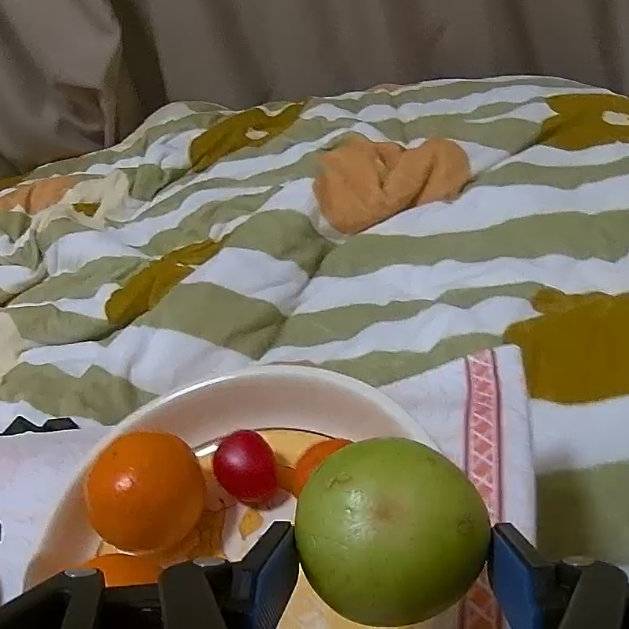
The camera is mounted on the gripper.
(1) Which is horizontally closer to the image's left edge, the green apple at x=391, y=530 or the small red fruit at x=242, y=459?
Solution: The small red fruit.
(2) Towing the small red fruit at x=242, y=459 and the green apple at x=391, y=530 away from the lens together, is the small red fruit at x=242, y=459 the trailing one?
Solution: No.
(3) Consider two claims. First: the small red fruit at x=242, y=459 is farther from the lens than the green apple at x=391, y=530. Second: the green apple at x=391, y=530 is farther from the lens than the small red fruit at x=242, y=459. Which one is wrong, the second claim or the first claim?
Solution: The second claim.
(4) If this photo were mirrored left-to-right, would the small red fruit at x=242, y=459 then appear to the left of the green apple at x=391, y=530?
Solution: No.
